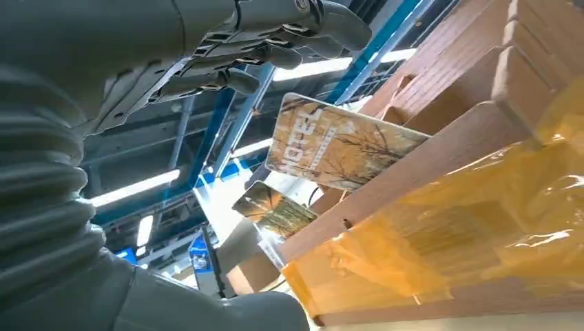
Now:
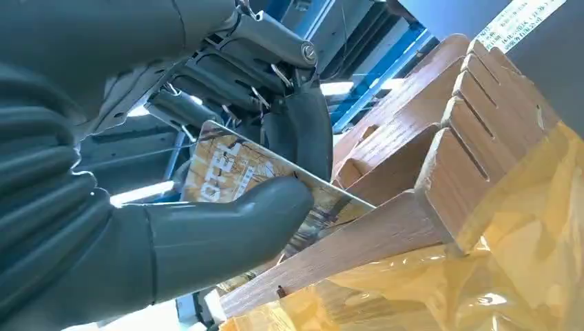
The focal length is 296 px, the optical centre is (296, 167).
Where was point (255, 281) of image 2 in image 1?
[317, 221]
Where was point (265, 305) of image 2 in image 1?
[330, 240]
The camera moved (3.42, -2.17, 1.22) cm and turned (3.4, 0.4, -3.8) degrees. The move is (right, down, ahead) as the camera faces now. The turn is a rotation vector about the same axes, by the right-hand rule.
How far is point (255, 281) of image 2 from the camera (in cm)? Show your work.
In image 1: (317, 221)
Lens distortion: small
With the camera's turn undone = (317, 221) rotated by (-3.4, -0.4, 3.8) degrees = (311, 241)
Disparity in x = 311 - 255 = 56 px
Pixels from centre = 311 - 296 = 15 px
Depth = (focal length × move right - pixels from centre × move ahead) / disparity = (296 × 3.42 - 15 × 1.22) / 56 = (1012.32 - 18.3) / 56 = 994.02 / 56 = 17.8 cm
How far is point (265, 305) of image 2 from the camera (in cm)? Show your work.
In image 1: (330, 240)
Lens distortion: small
With the camera's turn undone = (330, 240) rotated by (-3.4, -0.4, 3.8) degrees = (323, 261)
Disparity in x = 323 - 265 = 58 px
Pixels from centre = 323 - 296 = 27 px
Depth = (focal length × move right - pixels from centre × move ahead) / disparity = (296 × 3.42 - 27 × 1.22) / 58 = (1012.32 - 32.94) / 58 = 979.38 / 58 = 16.9 cm
